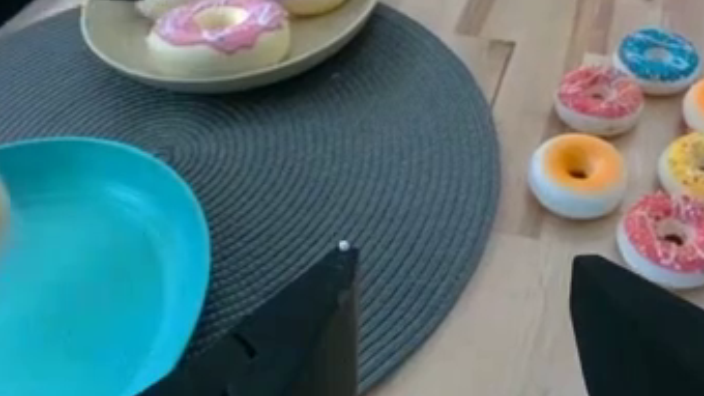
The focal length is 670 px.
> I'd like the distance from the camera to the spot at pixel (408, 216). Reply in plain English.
The spot at pixel (408, 216) lies at roughly 334 millimetres from the camera.
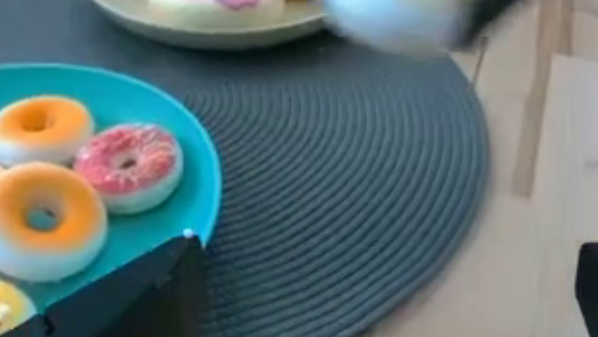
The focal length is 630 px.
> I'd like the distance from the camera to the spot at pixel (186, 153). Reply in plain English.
The spot at pixel (186, 153) lies at roughly 298 millimetres from the camera.
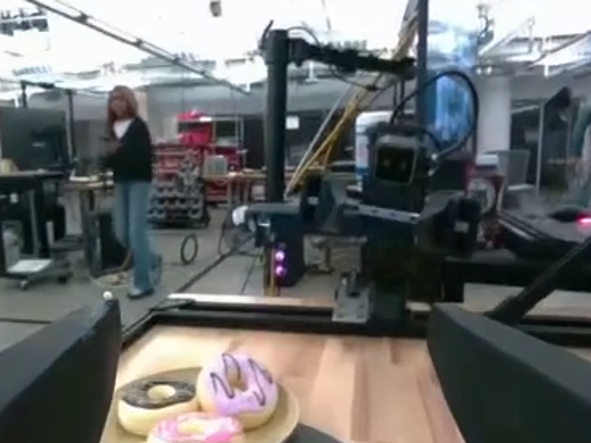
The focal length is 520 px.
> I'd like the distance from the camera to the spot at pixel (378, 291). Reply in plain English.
The spot at pixel (378, 291) lies at roughly 597 millimetres from the camera.
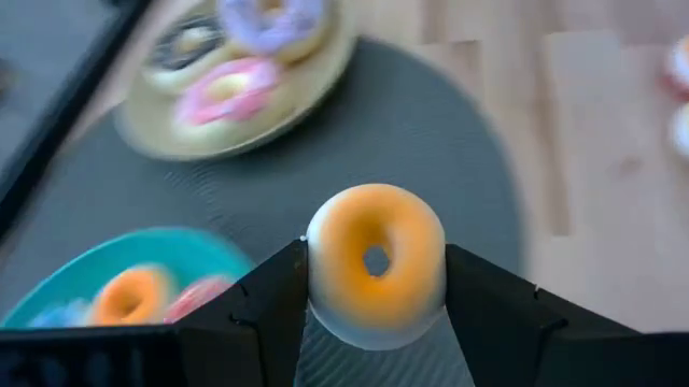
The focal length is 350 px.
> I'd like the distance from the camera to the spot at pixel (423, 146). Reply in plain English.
The spot at pixel (423, 146) lies at roughly 221 millimetres from the camera.
